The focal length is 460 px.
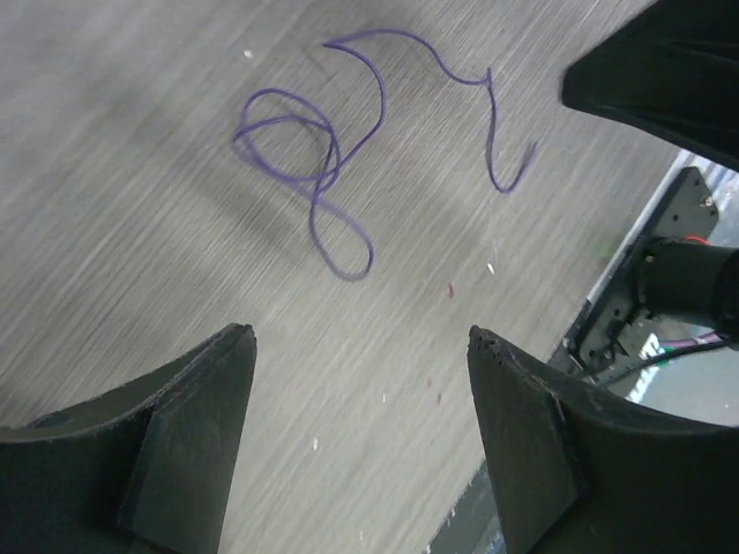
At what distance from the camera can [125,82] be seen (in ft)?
0.64

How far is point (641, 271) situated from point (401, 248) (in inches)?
8.67

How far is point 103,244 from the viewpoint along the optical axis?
0.653 feet

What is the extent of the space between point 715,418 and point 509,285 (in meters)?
0.34

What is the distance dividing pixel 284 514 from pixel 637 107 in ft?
0.86

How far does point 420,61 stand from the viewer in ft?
0.84

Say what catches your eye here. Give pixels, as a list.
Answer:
- cable (314,199)

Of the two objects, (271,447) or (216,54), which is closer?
(216,54)

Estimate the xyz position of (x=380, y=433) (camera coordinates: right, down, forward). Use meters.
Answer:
(0.006, 0.096, 0.284)

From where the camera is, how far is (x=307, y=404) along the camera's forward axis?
0.26 meters

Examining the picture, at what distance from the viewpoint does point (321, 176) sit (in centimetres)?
24.0

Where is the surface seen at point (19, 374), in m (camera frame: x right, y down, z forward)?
(-0.151, 0.041, 0.192)

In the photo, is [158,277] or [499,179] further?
[499,179]

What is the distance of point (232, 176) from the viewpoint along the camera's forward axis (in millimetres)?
220

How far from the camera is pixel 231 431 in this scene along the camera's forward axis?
4.80 inches

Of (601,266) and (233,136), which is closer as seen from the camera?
(233,136)

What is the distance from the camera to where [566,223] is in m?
0.33

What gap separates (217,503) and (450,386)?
0.21 meters
